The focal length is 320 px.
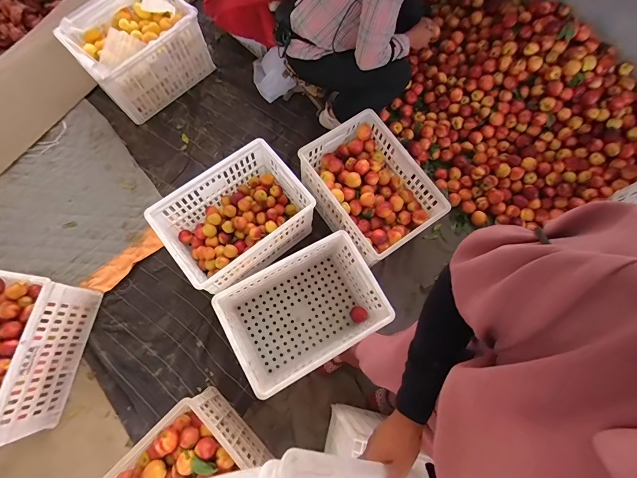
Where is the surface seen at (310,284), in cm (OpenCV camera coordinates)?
(-3.6, 19.4, 136.6)

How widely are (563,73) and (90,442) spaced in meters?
2.382

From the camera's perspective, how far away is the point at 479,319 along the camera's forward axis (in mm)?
269

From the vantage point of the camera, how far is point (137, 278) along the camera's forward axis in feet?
4.348

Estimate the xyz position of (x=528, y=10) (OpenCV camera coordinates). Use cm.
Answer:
(88.9, -96.7, 136.0)

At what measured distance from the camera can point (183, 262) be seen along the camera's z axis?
1081 millimetres

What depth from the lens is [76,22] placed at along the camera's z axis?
1.355 meters

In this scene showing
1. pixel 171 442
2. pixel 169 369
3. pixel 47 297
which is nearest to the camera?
pixel 171 442

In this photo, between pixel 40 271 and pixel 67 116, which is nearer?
pixel 40 271

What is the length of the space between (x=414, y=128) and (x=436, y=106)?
14.1 cm

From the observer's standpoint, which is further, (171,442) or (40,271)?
(40,271)

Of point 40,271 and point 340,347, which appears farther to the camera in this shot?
point 40,271

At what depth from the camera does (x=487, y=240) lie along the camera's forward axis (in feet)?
0.923

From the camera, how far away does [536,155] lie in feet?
4.942

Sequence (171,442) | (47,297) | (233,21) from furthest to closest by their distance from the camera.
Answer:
(233,21) > (47,297) > (171,442)

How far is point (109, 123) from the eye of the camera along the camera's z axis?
1.509 meters

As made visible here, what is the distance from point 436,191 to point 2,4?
216.4 centimetres

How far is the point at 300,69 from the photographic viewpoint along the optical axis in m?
1.337

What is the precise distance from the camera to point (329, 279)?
1381 millimetres

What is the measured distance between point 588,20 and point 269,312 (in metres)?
1.700

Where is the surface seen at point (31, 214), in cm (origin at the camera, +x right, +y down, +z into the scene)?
(-119.2, -10.0, 133.6)

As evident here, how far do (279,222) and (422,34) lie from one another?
905 millimetres

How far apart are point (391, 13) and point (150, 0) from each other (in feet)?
3.404
